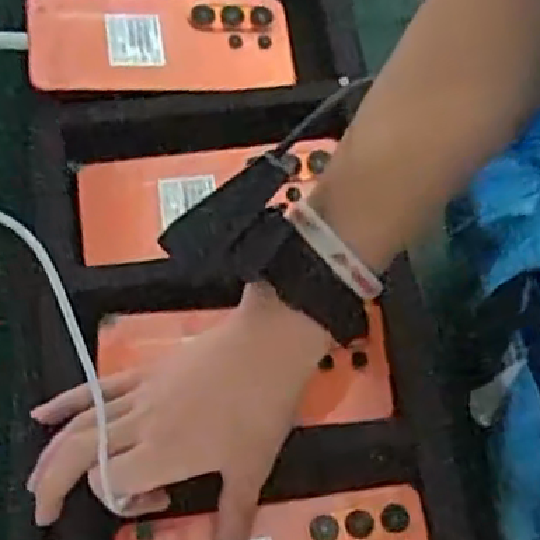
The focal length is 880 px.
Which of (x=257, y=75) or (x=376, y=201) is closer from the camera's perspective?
(x=376, y=201)

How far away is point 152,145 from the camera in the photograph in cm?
58.7

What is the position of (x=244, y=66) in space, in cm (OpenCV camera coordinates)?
(-1.7, -13.4, 60.8)

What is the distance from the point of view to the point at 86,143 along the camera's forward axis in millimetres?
578

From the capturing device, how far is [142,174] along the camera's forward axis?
58.1 centimetres

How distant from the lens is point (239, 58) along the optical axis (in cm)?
61.1

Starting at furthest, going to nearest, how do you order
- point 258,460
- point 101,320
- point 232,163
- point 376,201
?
1. point 232,163
2. point 101,320
3. point 258,460
4. point 376,201

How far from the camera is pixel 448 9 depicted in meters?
0.41

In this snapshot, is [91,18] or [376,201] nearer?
[376,201]

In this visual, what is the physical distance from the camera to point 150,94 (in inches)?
23.22

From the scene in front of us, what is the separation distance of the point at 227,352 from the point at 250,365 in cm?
1.3

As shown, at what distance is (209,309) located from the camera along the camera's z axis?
53.8 cm

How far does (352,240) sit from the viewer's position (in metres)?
0.43

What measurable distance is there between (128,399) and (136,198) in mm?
161

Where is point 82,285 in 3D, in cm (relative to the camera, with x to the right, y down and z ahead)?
(-10.9, 1.0, 51.7)

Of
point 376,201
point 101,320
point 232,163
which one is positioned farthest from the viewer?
point 232,163

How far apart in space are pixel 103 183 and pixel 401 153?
0.23 metres

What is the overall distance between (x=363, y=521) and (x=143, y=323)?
175mm

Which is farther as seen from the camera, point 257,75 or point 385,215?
point 257,75

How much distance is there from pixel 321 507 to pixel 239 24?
333 mm

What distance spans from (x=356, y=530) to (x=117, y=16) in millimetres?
368

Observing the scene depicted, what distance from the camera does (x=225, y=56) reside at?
0.61 meters

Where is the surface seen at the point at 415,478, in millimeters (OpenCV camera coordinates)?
(96, 137, 568)
